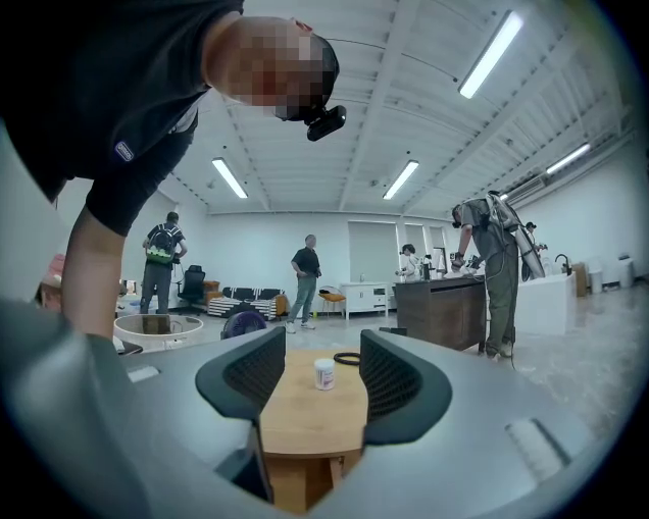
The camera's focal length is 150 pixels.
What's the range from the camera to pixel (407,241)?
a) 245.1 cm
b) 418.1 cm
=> b
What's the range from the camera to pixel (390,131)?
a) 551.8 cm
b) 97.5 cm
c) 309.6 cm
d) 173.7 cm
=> d
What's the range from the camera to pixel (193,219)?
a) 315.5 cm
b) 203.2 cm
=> a
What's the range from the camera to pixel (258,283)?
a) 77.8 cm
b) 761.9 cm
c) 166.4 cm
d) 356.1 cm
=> d
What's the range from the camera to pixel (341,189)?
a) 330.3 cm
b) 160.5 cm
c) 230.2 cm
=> a
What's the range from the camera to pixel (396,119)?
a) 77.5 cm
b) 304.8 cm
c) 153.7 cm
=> c
